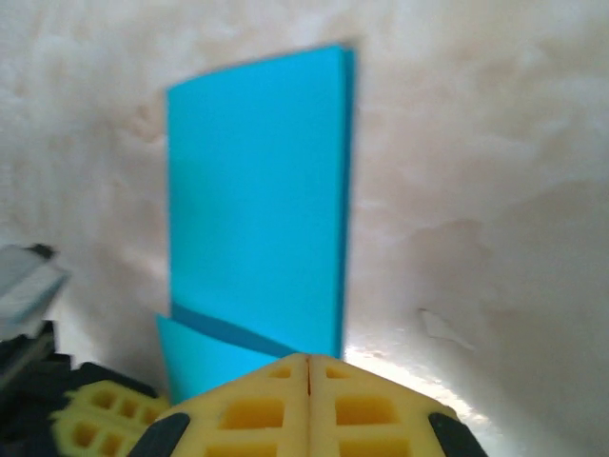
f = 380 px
1. Estimate how far from the lens the spot at pixel (417, 396) is. Give it in meters. Return JSON.
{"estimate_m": 0.069}
2. Estimate how far from the lens the spot at pixel (500, 396) is. Give it in meters. Return JSON.
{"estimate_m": 0.094}
3. Estimate how far from the lens the spot at pixel (400, 118) is. Give it in meters. Return JSON.
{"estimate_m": 0.107}
4. Estimate how far from the lens the spot at pixel (138, 284) is. Give it in meters. Return JSON.
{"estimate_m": 0.204}
5. Estimate how far from the lens the spot at pixel (22, 30) is. Give it in meters. Return JSON.
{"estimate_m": 0.306}
6. Estimate how far from the lens the spot at pixel (117, 264) is. Give it in meters. Return JSON.
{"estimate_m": 0.219}
7. How far away from the viewer does the spot at pixel (61, 128) sit? Give it in meters. Return JSON.
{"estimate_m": 0.263}
8. distance the spot at pixel (500, 396) and the spot at pixel (61, 128)
Give it in meters. Return JSON.
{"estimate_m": 0.302}
